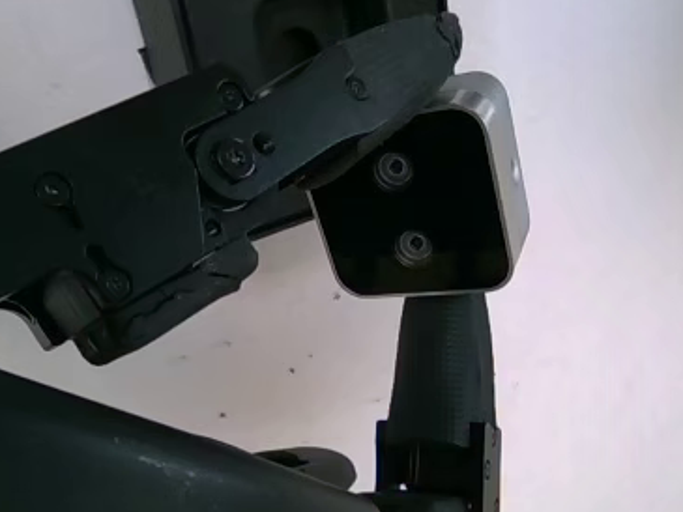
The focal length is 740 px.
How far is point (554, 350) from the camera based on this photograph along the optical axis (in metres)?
0.365

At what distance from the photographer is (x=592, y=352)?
0.381m

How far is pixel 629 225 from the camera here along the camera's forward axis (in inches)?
14.46

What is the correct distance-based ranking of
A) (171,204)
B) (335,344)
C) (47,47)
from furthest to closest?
(335,344) > (47,47) > (171,204)

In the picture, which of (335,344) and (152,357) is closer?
(152,357)

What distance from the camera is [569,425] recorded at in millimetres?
389

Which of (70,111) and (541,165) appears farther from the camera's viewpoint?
(541,165)

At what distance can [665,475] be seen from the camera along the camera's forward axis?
0.454 m

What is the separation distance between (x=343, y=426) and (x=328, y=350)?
0.126 ft

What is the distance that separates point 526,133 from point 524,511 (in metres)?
0.205

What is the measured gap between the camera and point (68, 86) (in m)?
0.219

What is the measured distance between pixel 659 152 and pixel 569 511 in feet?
0.667

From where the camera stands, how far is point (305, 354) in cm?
28.9

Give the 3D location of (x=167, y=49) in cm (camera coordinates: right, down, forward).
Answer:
(-4.8, -5.7, 20.7)

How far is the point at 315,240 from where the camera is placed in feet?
0.908

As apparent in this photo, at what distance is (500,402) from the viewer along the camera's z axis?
0.356m

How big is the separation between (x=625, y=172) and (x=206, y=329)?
21.5 cm

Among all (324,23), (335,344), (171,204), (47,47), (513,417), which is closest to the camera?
(171,204)

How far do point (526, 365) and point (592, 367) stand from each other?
0.161 feet

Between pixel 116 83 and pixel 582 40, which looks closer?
pixel 116 83

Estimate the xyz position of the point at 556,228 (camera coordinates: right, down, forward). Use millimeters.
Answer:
(98, -12, 341)

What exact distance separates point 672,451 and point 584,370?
121 mm

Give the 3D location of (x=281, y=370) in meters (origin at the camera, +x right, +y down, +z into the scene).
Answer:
(-0.023, 0.045, 0.285)
